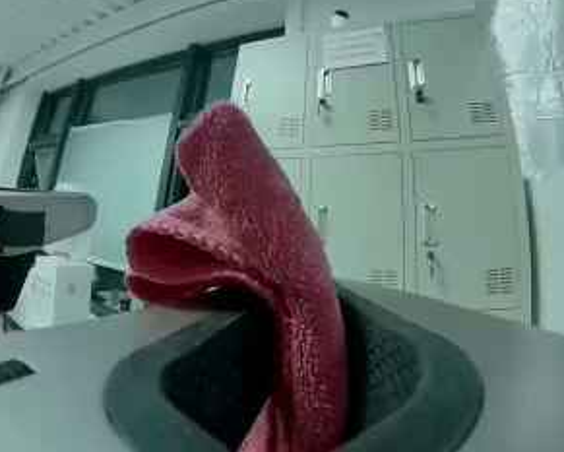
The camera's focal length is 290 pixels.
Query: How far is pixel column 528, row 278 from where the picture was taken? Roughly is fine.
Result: It's about 61 cm away.
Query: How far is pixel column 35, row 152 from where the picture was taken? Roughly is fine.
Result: It's about 311 cm away.
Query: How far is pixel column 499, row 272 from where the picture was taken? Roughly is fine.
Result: It's about 64 cm away.
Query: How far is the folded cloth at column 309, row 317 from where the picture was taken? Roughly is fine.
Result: It's about 8 cm away.
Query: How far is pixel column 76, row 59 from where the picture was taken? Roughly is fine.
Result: It's about 243 cm away.
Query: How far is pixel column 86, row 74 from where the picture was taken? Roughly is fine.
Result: It's about 269 cm away.
